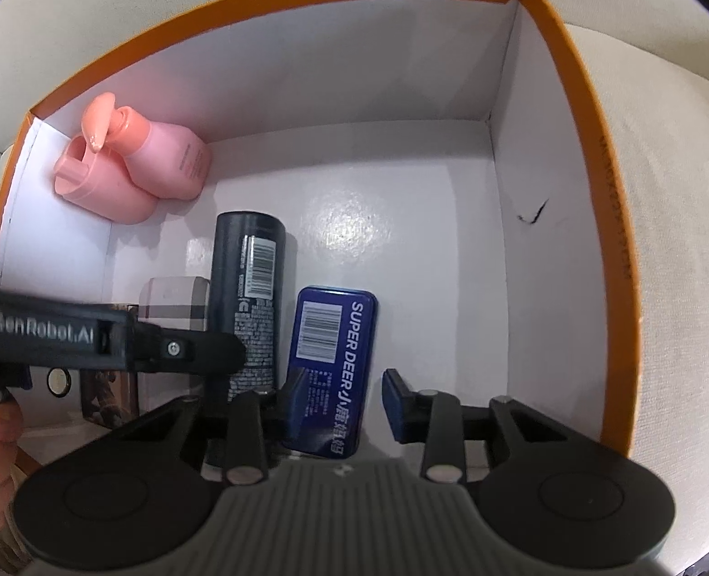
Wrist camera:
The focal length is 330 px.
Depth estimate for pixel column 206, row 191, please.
Approximately 20.8 cm

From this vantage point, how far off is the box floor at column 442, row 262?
Approximately 17.8 cm

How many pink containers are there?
Two pink containers

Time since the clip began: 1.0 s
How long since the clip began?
It has been 1.0 s since the clip began.

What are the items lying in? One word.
Box

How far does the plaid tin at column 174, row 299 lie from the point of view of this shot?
Approximately 18.4 cm

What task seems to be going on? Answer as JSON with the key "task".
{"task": "reaching for the blue rectangular case with the gripper"}

